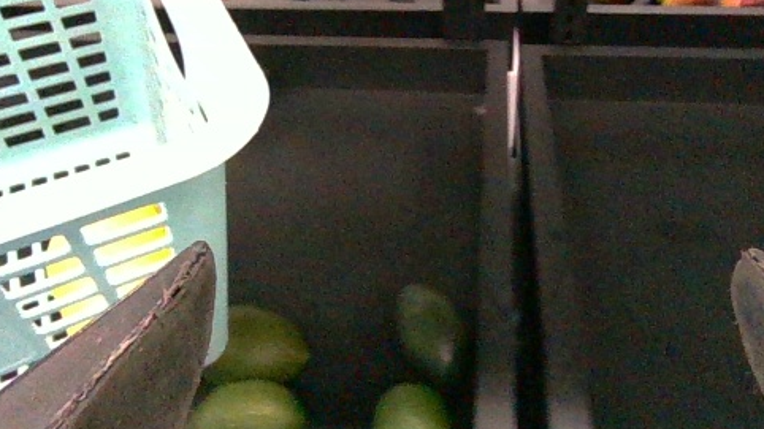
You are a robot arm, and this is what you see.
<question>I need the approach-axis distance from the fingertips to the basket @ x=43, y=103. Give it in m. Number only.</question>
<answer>0.293</answer>
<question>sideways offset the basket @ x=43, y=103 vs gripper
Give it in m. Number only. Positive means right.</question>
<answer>-0.262</answer>
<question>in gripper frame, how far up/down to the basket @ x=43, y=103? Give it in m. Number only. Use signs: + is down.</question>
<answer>0.125</answer>
